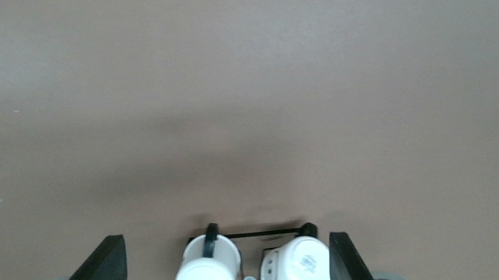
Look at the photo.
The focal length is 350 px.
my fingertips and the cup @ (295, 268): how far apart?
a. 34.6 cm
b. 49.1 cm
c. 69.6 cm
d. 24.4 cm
a.
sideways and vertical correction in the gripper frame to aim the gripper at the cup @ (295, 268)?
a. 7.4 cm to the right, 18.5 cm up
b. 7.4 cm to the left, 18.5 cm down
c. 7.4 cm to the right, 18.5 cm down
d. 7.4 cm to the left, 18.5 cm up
c.
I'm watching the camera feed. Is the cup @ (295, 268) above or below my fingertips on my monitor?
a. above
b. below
b.
